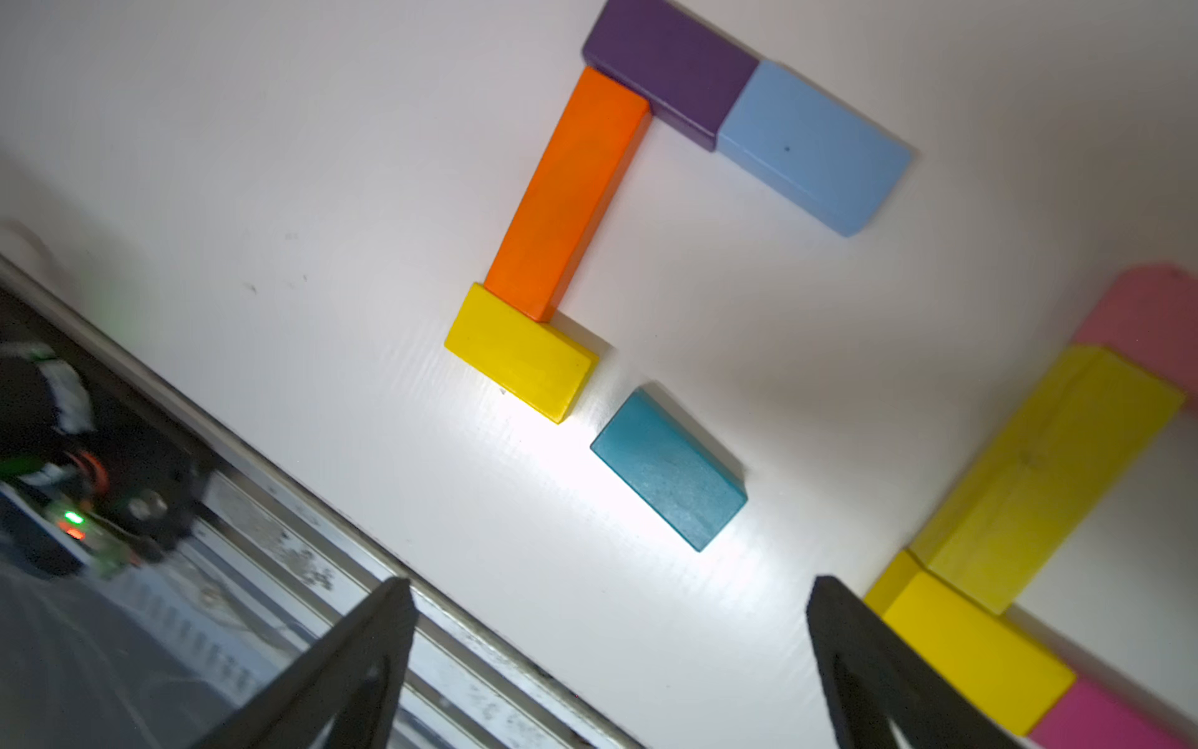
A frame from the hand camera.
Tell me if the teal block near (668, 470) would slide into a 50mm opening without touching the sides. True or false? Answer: True.
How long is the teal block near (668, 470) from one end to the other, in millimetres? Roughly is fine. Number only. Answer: 59
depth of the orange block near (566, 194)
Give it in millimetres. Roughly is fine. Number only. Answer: 167
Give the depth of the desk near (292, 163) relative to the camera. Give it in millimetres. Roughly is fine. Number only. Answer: 200
